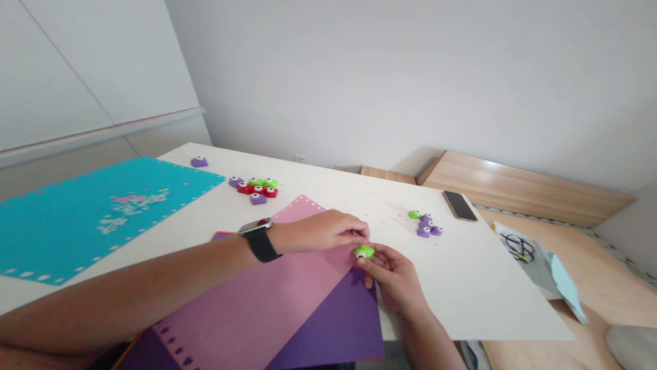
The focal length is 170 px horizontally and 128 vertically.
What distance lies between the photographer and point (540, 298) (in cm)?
31.9

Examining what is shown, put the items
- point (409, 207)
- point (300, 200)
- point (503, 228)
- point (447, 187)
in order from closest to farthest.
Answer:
1. point (300, 200)
2. point (409, 207)
3. point (503, 228)
4. point (447, 187)

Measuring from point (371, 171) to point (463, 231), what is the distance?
0.766 metres

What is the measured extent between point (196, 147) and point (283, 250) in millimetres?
518

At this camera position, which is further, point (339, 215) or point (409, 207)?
point (409, 207)

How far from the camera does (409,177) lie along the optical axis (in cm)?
118.0

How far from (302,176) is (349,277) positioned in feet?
1.211

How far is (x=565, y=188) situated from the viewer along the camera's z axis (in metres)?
0.954

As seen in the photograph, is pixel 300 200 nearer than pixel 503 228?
Yes

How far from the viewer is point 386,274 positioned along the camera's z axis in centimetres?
25.6

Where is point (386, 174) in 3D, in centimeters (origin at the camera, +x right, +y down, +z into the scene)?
(40.7, -9.6, 114.3)

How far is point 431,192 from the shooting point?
616 millimetres

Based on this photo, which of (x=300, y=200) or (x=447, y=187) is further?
(x=447, y=187)

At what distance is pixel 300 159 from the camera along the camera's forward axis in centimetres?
125.2

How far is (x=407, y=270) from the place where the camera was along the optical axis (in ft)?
0.877

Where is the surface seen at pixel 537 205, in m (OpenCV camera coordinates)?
(1.604, 0.214, 1.076)

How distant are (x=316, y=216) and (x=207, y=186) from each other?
325mm

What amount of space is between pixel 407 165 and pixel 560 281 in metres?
0.974

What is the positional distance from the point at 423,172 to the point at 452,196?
57.6cm

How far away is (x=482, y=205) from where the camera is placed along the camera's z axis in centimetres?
110.8

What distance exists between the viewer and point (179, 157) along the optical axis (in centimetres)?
52.5

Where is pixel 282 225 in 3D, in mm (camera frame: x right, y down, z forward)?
(-61, 77, 261)

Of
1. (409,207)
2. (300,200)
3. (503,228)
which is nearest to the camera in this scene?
(300,200)
